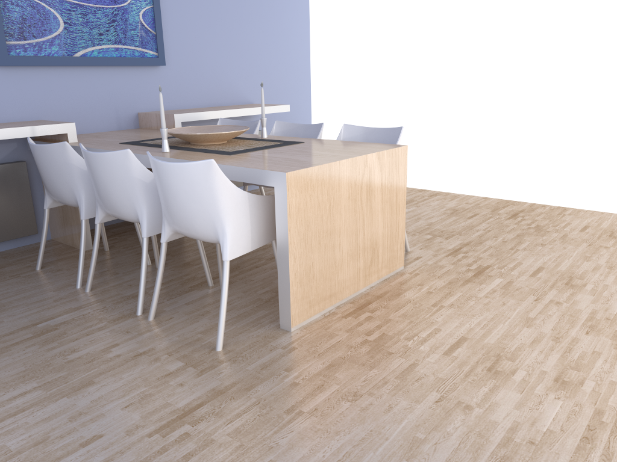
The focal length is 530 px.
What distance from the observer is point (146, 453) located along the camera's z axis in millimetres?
1626

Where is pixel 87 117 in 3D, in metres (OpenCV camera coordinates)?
(-1.62, -0.84, 3.91)

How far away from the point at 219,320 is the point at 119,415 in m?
0.56

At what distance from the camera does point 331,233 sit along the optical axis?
249 cm

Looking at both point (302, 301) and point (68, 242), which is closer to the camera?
point (302, 301)

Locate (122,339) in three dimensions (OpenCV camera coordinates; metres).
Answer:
(-0.82, 0.48, 2.34)

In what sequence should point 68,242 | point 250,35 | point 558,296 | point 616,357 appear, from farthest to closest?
point 250,35 > point 68,242 > point 558,296 > point 616,357

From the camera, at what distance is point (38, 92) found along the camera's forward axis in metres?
3.62

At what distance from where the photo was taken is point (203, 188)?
7.02 ft

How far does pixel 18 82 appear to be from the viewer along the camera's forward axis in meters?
3.51

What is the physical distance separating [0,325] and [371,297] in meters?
1.79

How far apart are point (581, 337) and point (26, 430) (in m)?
2.16

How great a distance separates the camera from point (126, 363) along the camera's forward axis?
7.05 feet

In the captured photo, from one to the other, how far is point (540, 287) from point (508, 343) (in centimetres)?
70

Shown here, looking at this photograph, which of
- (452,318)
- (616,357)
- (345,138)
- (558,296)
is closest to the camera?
(616,357)

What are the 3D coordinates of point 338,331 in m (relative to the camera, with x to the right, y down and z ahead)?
(0.14, 0.45, 2.37)

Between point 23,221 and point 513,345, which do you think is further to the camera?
point 23,221

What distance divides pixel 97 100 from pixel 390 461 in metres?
3.40

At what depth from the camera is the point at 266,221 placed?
2.36 meters

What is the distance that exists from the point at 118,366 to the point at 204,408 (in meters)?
0.49

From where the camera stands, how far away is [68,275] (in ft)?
10.2

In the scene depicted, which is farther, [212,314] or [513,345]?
[212,314]

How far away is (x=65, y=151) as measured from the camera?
110 inches
